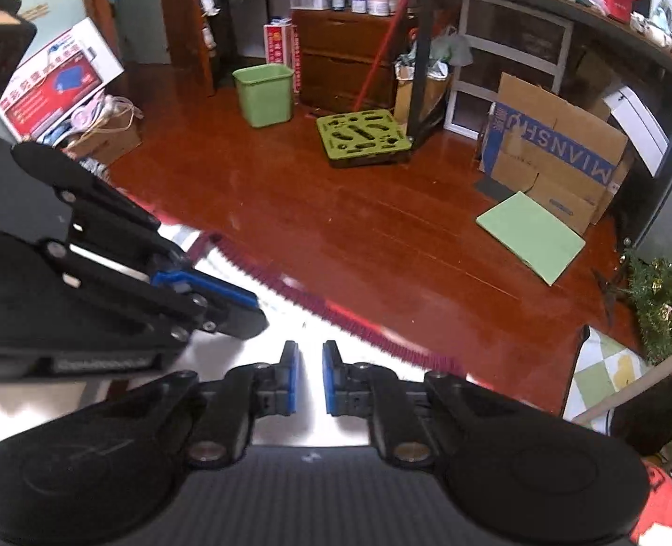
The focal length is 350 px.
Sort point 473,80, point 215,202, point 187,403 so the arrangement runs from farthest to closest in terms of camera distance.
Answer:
1. point 473,80
2. point 215,202
3. point 187,403

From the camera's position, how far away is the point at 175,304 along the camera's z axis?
4.51 inches

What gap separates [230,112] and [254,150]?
1.421 feet

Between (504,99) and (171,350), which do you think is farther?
(504,99)

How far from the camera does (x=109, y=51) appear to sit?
3.341ft

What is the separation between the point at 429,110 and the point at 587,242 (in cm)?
77.5

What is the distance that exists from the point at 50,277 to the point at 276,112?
1.47 meters

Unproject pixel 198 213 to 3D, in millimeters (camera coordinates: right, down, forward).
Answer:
(-432, -188, 1029)

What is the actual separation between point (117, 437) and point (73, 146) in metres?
1.46

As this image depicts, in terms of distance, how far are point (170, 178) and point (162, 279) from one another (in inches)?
48.02

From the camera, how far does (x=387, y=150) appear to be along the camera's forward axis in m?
1.14

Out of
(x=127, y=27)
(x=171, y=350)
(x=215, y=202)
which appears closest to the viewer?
(x=171, y=350)

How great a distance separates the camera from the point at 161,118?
1528mm

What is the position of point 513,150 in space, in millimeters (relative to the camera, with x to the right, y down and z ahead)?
(632, -425, 1059)

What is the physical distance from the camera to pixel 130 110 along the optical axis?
1173mm

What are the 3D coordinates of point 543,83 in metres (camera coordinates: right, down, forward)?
(0.842, -0.741, 1.051)

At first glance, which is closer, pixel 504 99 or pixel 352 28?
pixel 504 99

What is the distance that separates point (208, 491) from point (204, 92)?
2.12m

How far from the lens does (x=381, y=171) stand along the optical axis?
3.838 ft

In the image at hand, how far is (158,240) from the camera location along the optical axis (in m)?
0.14

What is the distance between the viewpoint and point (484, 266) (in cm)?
89.6

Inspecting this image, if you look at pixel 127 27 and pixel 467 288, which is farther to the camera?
pixel 127 27

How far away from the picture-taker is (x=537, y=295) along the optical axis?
2.728 feet
